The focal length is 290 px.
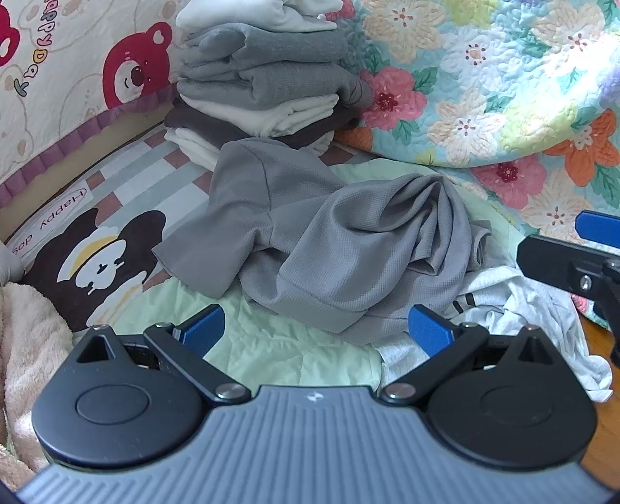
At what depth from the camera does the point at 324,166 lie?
0.410 m

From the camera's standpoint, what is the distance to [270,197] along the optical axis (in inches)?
16.18

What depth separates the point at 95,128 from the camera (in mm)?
512

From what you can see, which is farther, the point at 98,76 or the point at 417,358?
the point at 98,76

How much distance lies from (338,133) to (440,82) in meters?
0.243

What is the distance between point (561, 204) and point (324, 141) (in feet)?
1.636

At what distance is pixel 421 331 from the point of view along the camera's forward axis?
12.2 cm

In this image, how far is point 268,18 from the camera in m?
0.294

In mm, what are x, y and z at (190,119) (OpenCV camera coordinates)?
(-240, -235, 495)

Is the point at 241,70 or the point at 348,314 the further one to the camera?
the point at 241,70

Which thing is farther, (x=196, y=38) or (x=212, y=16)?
(x=196, y=38)

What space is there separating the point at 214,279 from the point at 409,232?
0.254m

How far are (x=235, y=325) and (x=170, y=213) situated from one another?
0.256 metres

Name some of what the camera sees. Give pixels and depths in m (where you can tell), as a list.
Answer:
- pink fluffy towel (27,341)
- crumpled grey shirt (329,244): 0.329 m
- crumpled white garment (515,302): 0.278 m
- cartoon dog mat (97,264): 0.398 m
- pale green sheet (279,341): 0.340 m

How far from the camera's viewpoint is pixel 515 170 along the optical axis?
1.467 ft

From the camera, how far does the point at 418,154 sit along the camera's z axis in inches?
19.93

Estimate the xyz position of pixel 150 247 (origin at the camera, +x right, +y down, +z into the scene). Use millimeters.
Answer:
(-269, 12, 425)

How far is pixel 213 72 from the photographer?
0.382m
